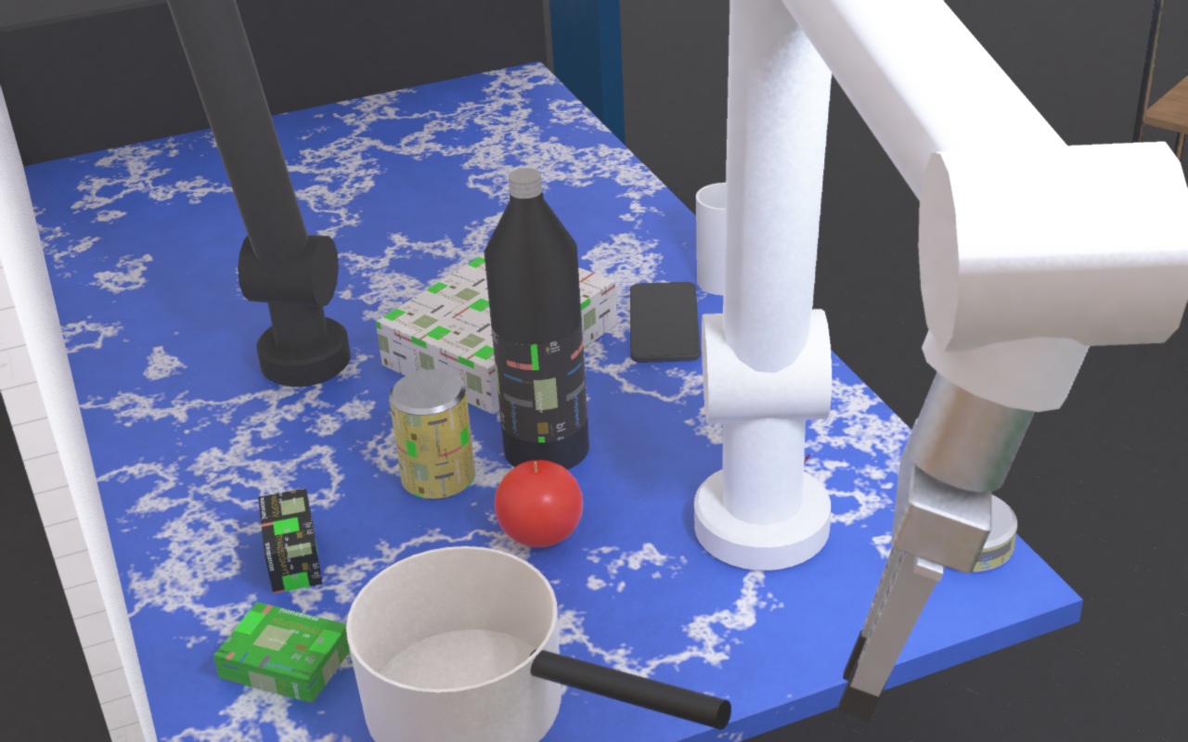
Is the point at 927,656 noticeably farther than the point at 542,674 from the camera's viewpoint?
Yes

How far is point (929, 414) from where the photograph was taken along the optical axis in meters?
0.782

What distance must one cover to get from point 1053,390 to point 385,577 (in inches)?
27.68

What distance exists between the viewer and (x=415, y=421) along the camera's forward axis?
1476 millimetres

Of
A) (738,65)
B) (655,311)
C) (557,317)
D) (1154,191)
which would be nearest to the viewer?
(1154,191)

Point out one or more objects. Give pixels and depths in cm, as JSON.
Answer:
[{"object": "box", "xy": [283, 652], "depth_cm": 132.4}]

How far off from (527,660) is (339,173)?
43.11 inches

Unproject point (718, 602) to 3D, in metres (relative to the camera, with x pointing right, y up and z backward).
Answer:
(0.112, -0.207, -1.391)

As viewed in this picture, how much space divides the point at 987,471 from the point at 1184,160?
2880 mm

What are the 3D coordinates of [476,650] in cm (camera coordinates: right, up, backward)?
(-10.2, -24.3, -135.0)

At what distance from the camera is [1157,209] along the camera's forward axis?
701 millimetres

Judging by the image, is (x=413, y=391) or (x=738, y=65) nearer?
(x=738, y=65)

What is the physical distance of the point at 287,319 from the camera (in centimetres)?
168.0

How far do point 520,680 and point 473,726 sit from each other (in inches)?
2.02

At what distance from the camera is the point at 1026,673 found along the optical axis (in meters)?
2.152

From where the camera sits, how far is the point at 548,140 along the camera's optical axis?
7.198 ft

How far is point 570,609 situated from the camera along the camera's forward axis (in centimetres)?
139.3

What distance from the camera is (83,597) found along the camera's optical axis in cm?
95.9
